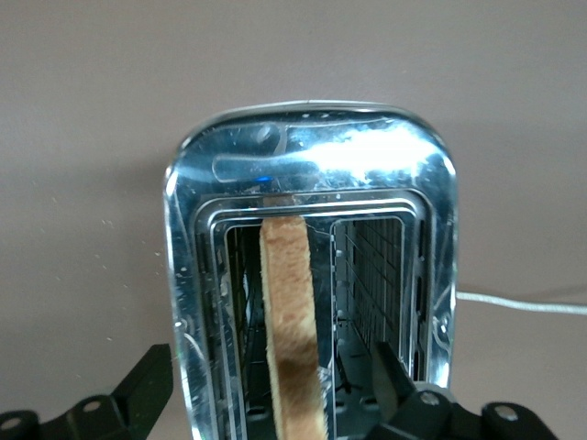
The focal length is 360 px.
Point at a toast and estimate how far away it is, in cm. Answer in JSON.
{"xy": [292, 303], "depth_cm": 15.9}
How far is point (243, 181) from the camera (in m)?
0.168
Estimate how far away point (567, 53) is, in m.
0.340
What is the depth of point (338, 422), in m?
0.224
